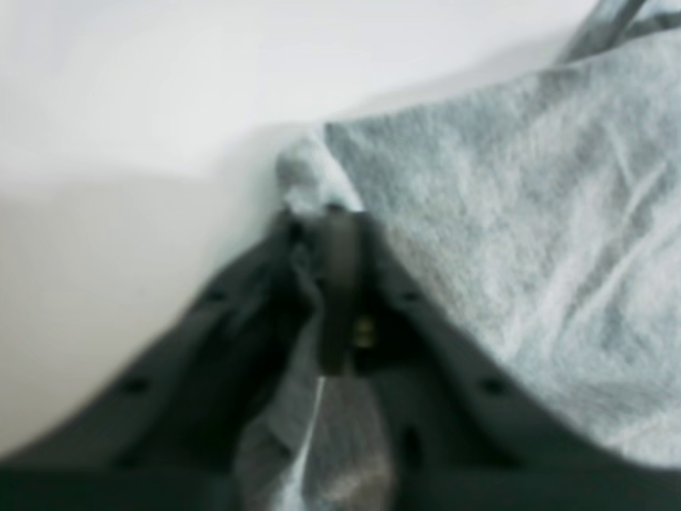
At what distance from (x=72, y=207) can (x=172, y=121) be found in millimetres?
33

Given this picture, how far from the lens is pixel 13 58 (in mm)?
85

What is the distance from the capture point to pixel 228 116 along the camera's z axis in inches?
3.95

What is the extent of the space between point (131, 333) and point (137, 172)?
0.042 m

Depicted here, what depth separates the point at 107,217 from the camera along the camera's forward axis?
94 mm

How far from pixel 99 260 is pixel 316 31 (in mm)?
83

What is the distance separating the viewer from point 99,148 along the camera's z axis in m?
0.092

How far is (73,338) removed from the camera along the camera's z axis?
94 mm

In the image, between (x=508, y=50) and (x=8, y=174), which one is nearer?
(x=8, y=174)

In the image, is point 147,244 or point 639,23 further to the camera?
point 639,23

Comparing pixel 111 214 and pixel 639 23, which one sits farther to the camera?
pixel 639 23

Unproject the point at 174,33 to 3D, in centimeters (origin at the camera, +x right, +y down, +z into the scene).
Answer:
(-4.2, -5.6, 9.5)

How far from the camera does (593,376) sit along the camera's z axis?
0.498 ft

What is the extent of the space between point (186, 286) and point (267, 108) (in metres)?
0.052

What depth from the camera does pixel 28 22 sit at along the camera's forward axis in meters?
0.085

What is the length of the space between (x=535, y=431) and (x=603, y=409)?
0.126 m

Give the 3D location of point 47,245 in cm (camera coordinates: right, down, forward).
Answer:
(-7.2, -0.3, 9.0)

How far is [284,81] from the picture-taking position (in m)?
0.104

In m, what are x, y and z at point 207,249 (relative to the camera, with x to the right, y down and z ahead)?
(-0.036, -0.002, 0.102)

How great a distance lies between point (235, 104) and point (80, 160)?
0.041 m

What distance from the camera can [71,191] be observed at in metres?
0.091
